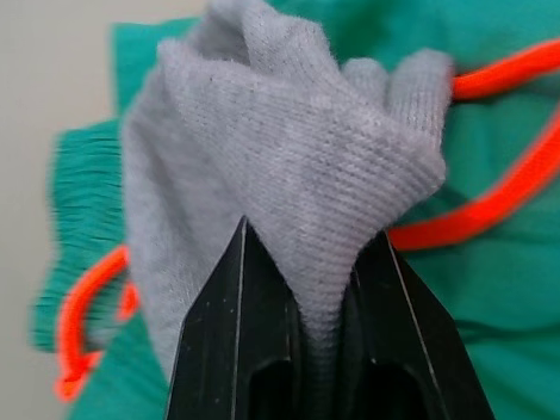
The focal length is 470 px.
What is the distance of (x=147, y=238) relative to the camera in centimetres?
10.7

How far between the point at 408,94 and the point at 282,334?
0.053 m

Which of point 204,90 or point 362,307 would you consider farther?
point 204,90

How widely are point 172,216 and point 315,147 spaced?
0.055 meters

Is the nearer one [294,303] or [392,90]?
[294,303]

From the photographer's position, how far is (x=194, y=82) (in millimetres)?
89

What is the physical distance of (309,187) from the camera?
2.48 inches

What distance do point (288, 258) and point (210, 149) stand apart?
0.100 feet

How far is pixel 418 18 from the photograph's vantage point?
10.9 cm

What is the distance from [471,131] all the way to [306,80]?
0.041 metres

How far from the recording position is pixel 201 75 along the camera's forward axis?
0.089m

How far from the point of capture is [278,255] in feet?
0.209

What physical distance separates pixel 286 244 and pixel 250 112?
22 millimetres

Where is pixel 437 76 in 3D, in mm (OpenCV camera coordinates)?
(30, -25, 88)

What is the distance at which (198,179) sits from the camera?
0.108 meters

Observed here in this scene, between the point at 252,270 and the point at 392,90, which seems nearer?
the point at 252,270

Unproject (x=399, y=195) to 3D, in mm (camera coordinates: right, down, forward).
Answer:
(16, -2, 64)

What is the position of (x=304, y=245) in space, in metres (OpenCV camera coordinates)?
(0.003, 0.005, 0.062)

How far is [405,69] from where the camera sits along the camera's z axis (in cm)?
9.4

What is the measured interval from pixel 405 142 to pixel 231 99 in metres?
0.030

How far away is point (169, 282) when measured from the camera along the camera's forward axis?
0.102m
